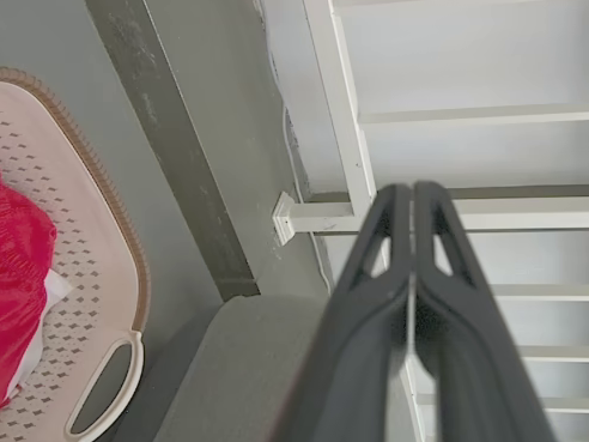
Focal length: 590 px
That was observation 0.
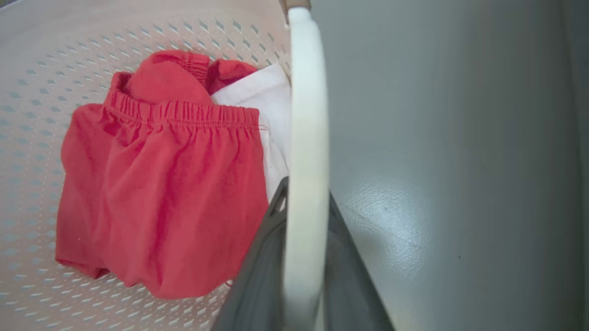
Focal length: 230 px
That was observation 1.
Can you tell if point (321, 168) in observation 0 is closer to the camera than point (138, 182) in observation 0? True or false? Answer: false
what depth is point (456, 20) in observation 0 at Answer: 95.8 cm
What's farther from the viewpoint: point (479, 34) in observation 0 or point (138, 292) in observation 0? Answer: point (479, 34) in observation 0
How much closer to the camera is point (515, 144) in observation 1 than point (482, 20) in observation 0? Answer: 77.8 cm
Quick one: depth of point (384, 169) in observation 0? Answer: 115.6 cm
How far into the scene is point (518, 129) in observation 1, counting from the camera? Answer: 16.3 cm
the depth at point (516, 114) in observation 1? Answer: 16.4 cm
